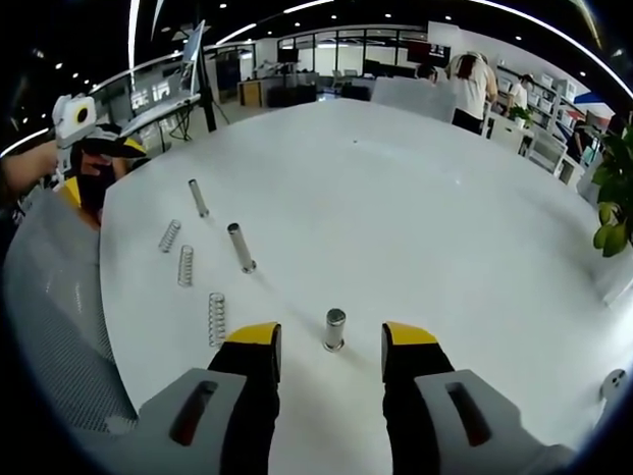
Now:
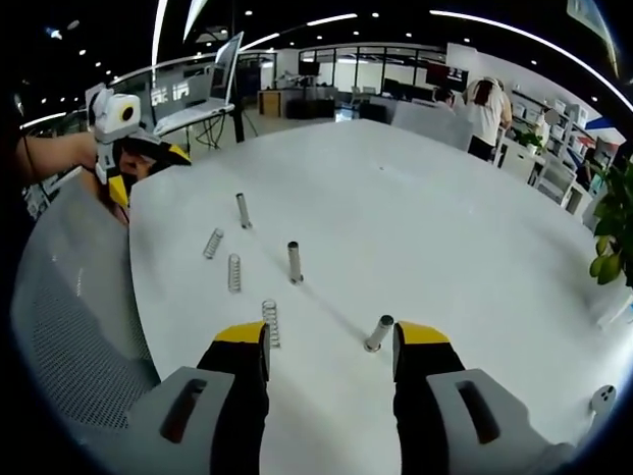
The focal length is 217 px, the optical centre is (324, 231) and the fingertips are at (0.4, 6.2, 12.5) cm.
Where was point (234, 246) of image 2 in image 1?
[191, 236]
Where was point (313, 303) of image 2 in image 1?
[267, 293]
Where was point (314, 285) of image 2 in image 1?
[267, 273]
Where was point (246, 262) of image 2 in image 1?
[199, 253]
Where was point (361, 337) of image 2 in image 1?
[318, 334]
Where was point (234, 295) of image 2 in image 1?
[186, 289]
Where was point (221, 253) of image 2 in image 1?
[177, 245]
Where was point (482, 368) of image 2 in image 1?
[472, 369]
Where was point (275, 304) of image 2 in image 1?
[223, 296]
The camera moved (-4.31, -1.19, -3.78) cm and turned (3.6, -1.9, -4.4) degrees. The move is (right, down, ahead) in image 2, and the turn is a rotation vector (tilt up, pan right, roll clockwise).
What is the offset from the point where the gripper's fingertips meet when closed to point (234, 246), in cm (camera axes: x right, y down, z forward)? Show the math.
In image 1: (191, 236)
Lens distortion: too large to triangulate
Depth by eye ~ 29.9 cm
Right of the camera ~ -13.1 cm
Down from the camera ~ 2.2 cm
Offset = (right, down, depth) - fingertips = (-13.1, 2.2, 29.9) - (0.4, 6.2, 12.5) = (-13.5, -4.0, 17.4) cm
Between the fingers? no
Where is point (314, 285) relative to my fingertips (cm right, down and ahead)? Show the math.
In image 1: (267, 273)
Lens distortion: small
With the camera's turn undone = (267, 273) rotated by (-3.6, 1.9, 4.4) degrees = (270, 283)
Parallax in x = 270 - 314 = -44 px
Pixels from centre = 270 - 324 = -54 px
Depth = (focal length * move right - pixels from centre * move ahead) / parallax = (217 * (-4.31) - (-54) * (-3.78)) / (-44) = (-935.27 - 204.12) / (-44) = -1139.39 / (-44) = 25.9 cm
Right of the camera ~ -1.2 cm
Down from the camera ~ 6.7 cm
Offset = (right, down, depth) - fingertips = (-1.2, 6.7, 25.9) - (0.4, 6.2, 12.5) = (-1.6, 0.5, 13.4) cm
Between the fingers? no
